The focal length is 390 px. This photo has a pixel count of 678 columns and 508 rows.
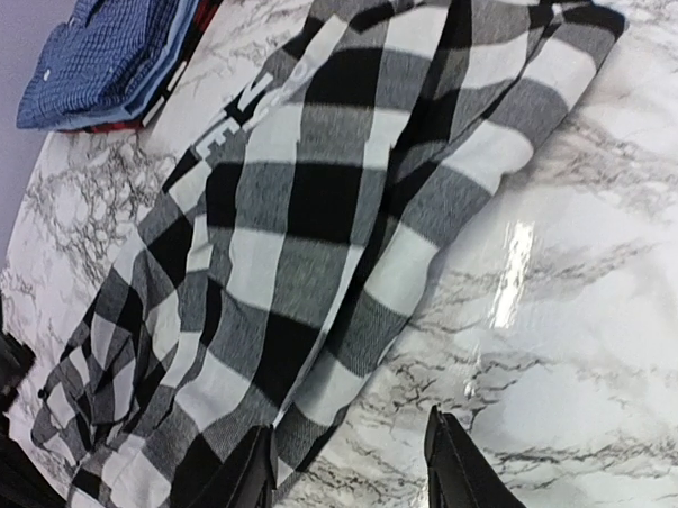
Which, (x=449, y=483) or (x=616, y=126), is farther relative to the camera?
(x=616, y=126)

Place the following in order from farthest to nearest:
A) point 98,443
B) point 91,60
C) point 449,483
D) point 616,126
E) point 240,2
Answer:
point 240,2
point 91,60
point 98,443
point 616,126
point 449,483

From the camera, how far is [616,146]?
0.174 m

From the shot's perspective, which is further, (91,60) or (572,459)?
(91,60)

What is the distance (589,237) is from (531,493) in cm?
13.5

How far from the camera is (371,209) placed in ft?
0.579

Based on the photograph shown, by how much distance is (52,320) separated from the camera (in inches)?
13.84

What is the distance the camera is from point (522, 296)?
181 mm

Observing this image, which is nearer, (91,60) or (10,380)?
(10,380)

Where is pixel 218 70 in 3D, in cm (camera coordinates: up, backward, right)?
(17.1, -32.1, -11.2)

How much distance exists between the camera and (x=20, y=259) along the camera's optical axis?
0.430 meters

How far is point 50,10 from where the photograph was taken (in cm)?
45.6

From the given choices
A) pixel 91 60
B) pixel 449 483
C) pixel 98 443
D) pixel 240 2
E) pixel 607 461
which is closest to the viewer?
pixel 449 483

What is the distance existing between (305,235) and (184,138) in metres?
0.198

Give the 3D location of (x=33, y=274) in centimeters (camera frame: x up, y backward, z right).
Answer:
(-2.9, -39.8, -40.1)

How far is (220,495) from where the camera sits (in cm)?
6.2

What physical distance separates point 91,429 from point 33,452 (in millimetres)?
218

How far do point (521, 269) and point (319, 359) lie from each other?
112 mm

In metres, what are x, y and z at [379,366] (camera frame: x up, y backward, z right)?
(-0.061, -0.203, 0.022)

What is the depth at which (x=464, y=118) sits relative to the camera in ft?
0.624

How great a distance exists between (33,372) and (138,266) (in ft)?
0.944

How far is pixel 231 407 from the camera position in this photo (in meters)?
0.181

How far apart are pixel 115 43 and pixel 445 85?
0.323m
